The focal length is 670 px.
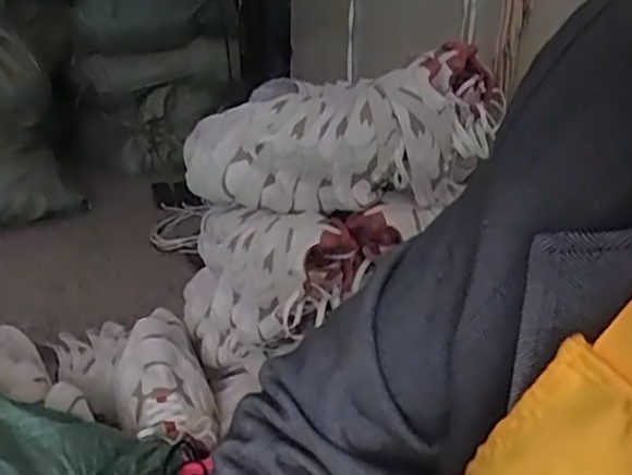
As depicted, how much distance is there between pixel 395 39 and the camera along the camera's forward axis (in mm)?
1216

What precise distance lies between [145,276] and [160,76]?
392mm

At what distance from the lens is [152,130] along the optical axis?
1085 millimetres

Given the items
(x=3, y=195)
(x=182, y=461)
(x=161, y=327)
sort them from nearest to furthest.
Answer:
(x=182, y=461), (x=161, y=327), (x=3, y=195)

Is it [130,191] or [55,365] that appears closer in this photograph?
[55,365]

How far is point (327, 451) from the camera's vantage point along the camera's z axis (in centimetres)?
33.7

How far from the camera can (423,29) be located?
1.256m

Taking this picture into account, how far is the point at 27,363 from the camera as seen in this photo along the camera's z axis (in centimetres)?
88.0

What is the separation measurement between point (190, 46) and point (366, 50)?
14.28 inches

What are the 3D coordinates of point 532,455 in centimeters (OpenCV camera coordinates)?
(7.2, 7.3, 22.3)

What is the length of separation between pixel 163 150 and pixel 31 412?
535 millimetres

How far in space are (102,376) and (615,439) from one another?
0.864 m

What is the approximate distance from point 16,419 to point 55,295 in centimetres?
40.4

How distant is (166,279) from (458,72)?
2.204 ft

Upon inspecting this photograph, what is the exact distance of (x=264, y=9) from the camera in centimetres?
96.3

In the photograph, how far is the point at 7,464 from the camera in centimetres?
69.9

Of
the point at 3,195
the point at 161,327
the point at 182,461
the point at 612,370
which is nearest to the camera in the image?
the point at 612,370

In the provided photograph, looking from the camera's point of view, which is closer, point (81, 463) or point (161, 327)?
point (81, 463)

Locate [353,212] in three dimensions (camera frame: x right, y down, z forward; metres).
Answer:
(0.047, -0.030, 0.824)

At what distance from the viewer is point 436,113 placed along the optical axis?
752 mm

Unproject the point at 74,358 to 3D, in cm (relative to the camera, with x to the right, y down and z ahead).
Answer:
(-35.1, 17.7, 96.8)

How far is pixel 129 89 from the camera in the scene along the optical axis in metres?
0.915

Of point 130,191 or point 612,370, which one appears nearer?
point 612,370
